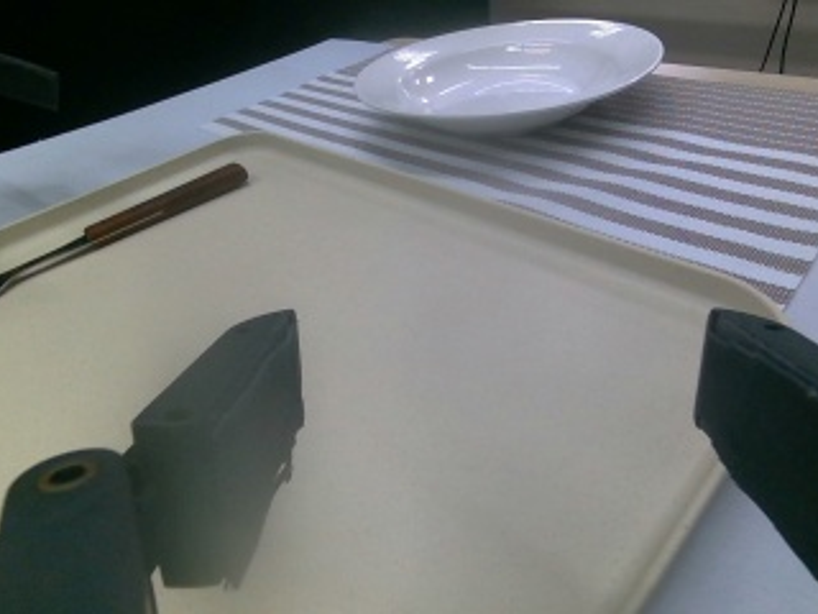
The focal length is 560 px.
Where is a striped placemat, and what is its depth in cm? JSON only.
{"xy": [711, 172], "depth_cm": 29.5}
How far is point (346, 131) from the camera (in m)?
0.410
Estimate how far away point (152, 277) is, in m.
0.280
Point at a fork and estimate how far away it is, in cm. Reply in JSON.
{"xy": [149, 211], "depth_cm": 32.5}
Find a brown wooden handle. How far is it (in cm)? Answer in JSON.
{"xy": [221, 180], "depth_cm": 34.6}
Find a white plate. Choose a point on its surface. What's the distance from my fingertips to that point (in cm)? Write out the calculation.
Where the fingertips would meet: at (493, 338), depth ≈ 11.2 cm
White plate: at (492, 80), depth ≈ 43.6 cm
Ahead = object depth − fingertip depth = 43.6 − 11.2 = 32.4 cm
Right of the fingertips ≈ 2.5 cm
Down from the fingertips ≈ -18.4 cm
Distance = √(ahead² + right² + down²) = √(32.4² + 2.5² + (-18.4)²) = 37.3 cm
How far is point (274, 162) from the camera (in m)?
0.377
